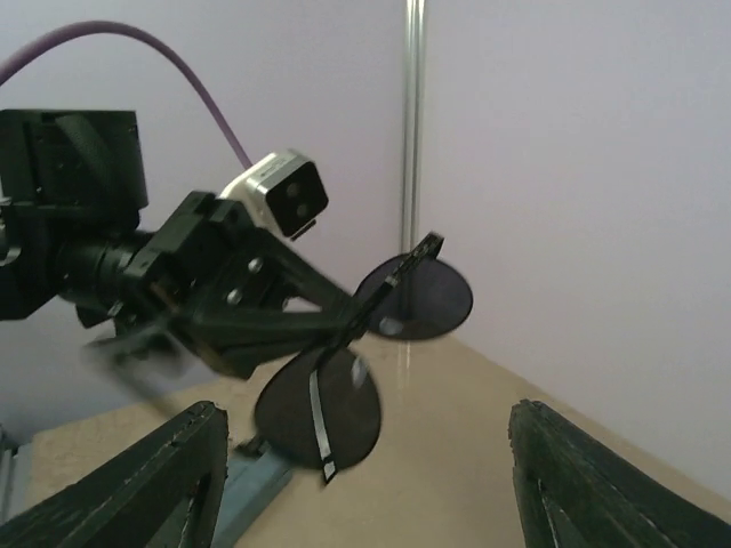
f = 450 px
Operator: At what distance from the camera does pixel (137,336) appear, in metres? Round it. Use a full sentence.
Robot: The camera is separated from pixel (137,336) by 0.25 meters.
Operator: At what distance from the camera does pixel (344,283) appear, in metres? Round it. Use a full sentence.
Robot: The camera is separated from pixel (344,283) by 0.90 meters.
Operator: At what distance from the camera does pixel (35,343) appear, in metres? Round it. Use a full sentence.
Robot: The camera is separated from pixel (35,343) by 0.64 meters.
